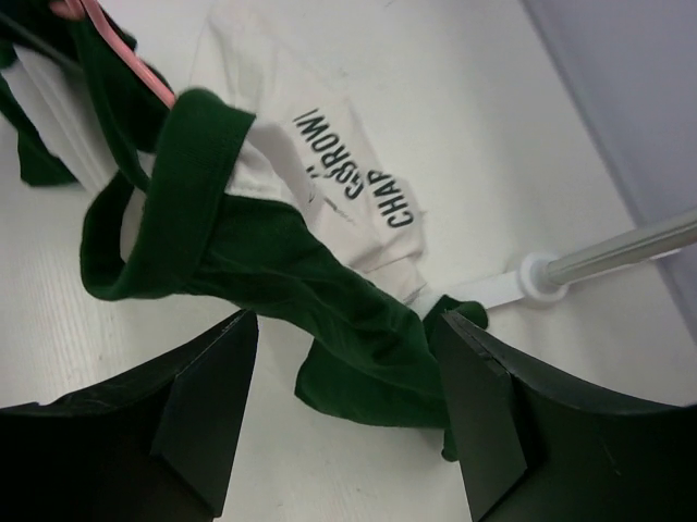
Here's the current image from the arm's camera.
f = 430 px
Q: Which is further into the scene, pixel 387,331 or pixel 181,17?
A: pixel 181,17
Q: whether pixel 449,69 is farther from the viewer than pixel 190,157
Reply YES or NO.
A: YES
Q: Depth reading at pixel 216,169 in m?
A: 0.146
Q: What's the camera's distance to pixel 529,333 in m?
A: 0.446
Q: camera to pixel 50,244 distance pls
(Unit: m)
A: 0.391
